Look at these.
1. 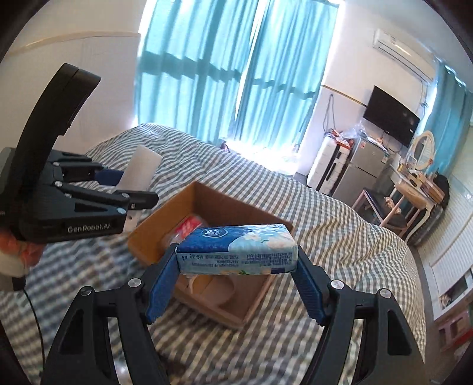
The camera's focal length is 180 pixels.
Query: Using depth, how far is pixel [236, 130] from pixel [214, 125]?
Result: roughly 615 millimeters
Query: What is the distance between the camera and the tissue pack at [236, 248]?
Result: roughly 100 millimeters
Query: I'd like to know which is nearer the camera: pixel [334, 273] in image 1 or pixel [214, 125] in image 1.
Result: pixel [334, 273] in image 1
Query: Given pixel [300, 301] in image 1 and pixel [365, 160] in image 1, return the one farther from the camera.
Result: pixel [365, 160] in image 1
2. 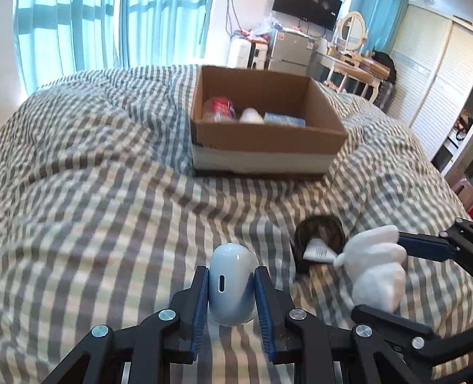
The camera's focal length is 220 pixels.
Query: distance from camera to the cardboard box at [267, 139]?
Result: roughly 283 millimeters
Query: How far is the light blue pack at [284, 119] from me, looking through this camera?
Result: roughly 370 millimeters
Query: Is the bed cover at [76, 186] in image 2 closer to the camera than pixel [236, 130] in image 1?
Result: yes
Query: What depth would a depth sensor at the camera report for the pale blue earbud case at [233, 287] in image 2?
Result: roughly 104 millimeters
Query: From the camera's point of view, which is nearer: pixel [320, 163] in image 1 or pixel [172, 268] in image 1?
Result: pixel [172, 268] in image 1
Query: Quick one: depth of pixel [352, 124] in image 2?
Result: roughly 499 millimeters
